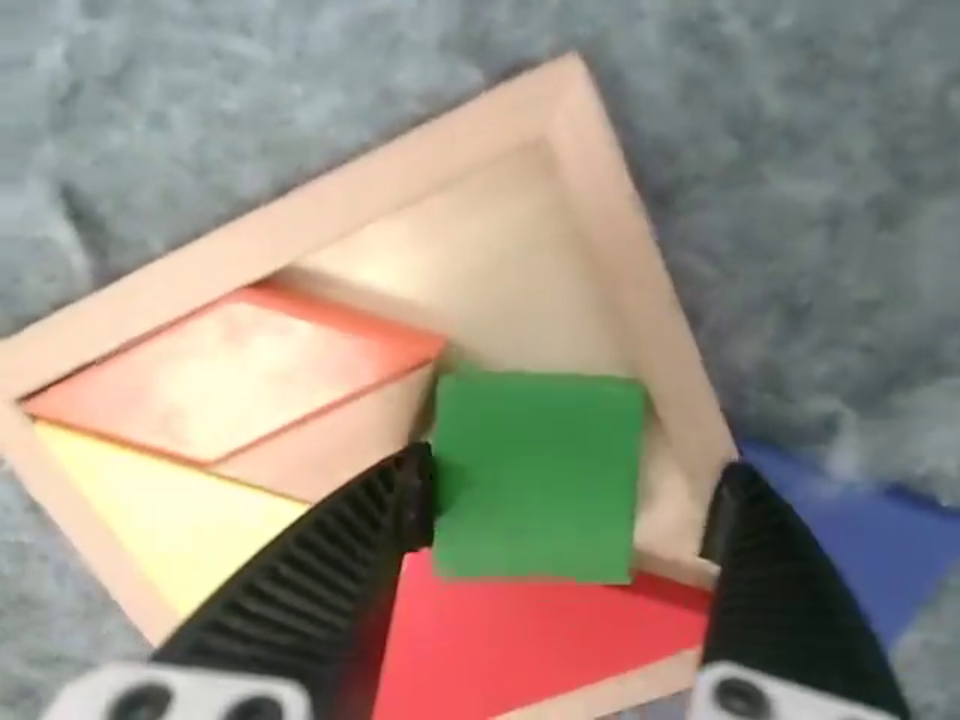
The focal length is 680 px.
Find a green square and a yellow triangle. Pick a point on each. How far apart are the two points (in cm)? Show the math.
Green square: at (537, 450), depth ≈ 12.8 cm
Yellow triangle: at (191, 525), depth ≈ 14.3 cm
Offset in the image plane ≈ 7.3 cm
Depth offset = 14.3 - 12.8 = 1.5 cm
Straight-line distance = √(offset in the image plane² + depth offset²) = √(7.3² + 1.5²) = 7.5 cm
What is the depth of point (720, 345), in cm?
13.1
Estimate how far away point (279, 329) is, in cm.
12.7
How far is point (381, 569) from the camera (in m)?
0.099
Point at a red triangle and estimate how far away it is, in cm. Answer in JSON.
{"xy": [477, 651], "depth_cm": 15.0}
